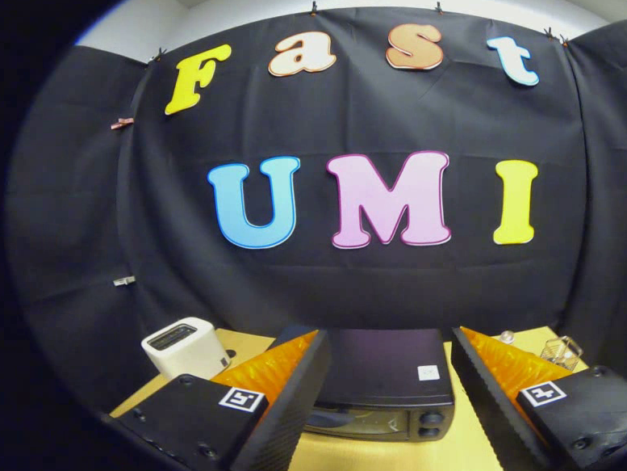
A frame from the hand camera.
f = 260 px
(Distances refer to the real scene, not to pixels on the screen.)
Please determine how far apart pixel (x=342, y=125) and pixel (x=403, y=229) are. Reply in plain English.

I get 0.430 m.

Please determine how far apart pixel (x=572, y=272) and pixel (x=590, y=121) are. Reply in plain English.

I get 0.737 m.

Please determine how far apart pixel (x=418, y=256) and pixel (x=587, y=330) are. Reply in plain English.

I get 0.869 m.

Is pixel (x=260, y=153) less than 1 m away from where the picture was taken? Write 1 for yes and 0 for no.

1

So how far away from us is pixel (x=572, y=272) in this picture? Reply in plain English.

Depth: 0.652 m.

